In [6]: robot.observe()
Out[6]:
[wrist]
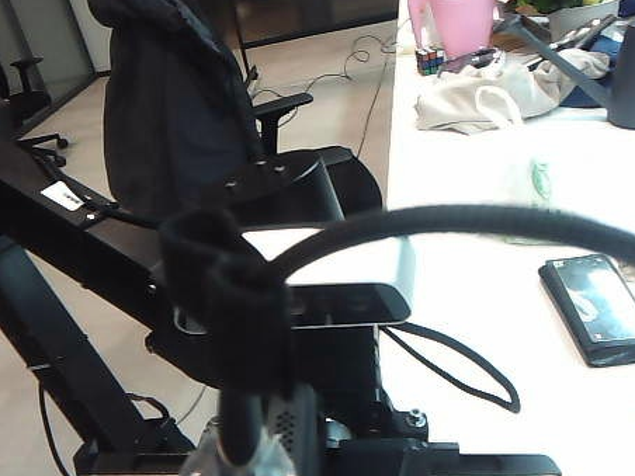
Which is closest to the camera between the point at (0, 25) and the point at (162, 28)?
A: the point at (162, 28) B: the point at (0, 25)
A
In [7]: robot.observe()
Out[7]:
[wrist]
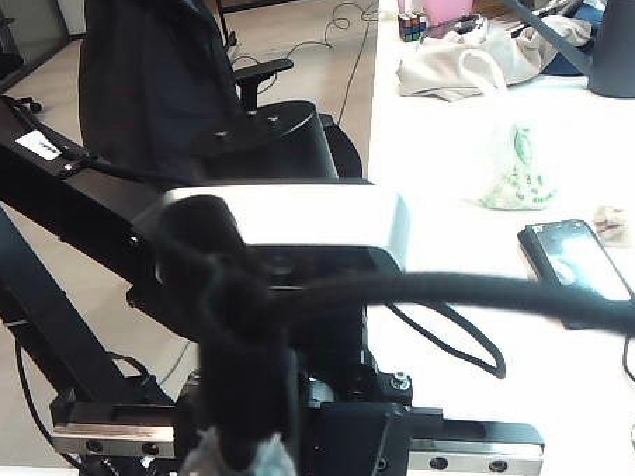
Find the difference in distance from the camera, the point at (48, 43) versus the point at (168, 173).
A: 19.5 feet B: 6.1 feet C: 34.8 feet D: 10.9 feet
D
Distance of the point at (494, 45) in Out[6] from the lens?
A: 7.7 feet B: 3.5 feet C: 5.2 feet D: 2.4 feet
C
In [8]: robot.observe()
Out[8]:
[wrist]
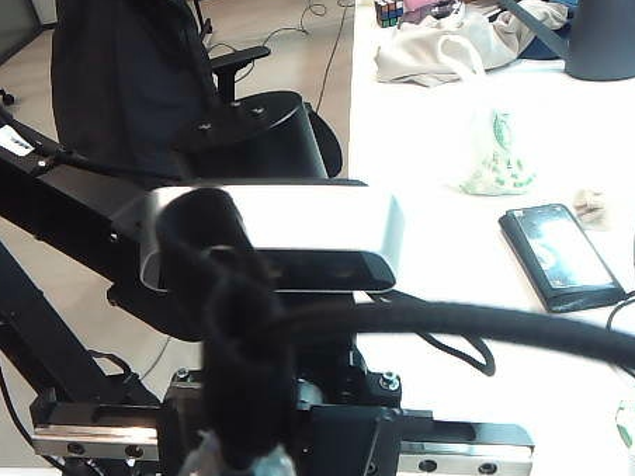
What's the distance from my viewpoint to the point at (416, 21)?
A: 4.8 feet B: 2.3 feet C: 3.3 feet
A
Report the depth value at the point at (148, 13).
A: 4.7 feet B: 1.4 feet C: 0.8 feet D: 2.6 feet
A
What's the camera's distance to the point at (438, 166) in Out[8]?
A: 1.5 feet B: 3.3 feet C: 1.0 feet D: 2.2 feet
B
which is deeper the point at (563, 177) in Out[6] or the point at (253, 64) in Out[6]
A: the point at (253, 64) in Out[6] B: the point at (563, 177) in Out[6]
A
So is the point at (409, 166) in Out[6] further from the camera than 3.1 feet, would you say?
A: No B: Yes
B
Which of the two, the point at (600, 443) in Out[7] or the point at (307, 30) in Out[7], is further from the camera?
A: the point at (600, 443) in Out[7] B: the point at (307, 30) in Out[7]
B
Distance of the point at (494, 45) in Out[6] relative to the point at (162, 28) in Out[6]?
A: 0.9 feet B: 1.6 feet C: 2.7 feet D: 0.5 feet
C
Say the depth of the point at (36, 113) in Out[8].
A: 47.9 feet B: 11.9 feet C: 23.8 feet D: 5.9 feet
B
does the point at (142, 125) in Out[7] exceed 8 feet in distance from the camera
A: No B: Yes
A
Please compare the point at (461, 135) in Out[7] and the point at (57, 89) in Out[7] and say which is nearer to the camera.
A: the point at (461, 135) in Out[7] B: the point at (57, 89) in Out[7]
A
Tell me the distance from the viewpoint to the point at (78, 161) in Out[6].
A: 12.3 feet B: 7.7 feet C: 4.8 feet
A
